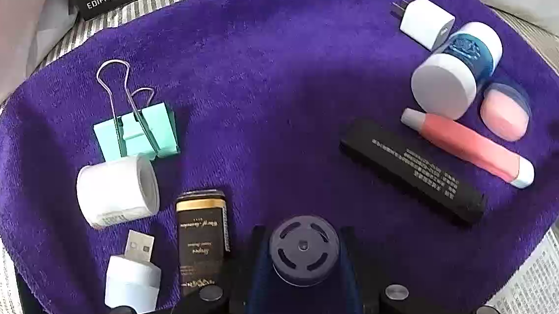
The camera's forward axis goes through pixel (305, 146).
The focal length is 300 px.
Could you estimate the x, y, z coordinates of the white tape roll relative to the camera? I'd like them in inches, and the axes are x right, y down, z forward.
(-2.9, 0.5, 4.2)

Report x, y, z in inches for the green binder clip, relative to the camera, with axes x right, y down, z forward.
(-3.1, -0.5, 5.2)

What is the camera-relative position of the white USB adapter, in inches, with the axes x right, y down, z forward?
(-2.5, 1.8, 3.8)

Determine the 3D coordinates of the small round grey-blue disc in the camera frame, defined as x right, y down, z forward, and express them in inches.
(0.0, 1.4, 4.3)

